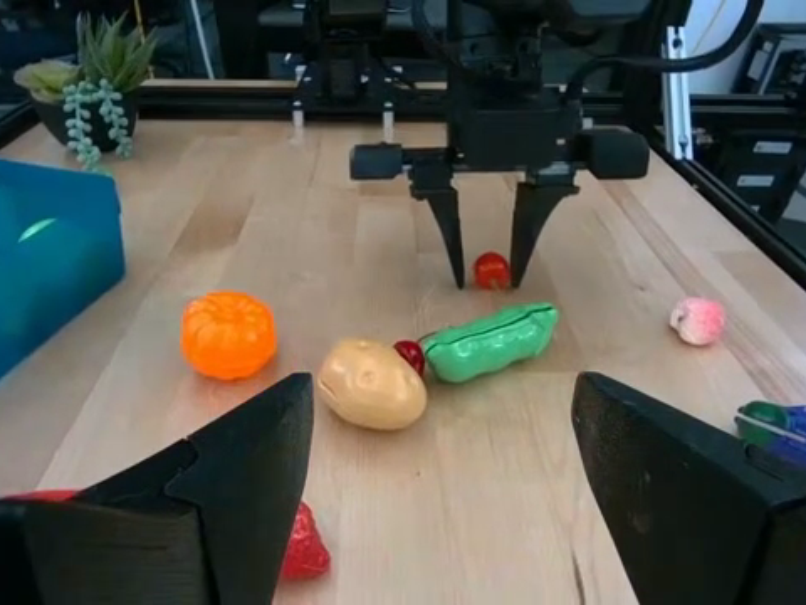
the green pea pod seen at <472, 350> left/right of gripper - Right
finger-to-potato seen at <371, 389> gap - 15.4 centimeters
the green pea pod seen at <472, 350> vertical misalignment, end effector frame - 6.5 centimeters down
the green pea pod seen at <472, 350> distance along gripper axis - 16.9 centimeters
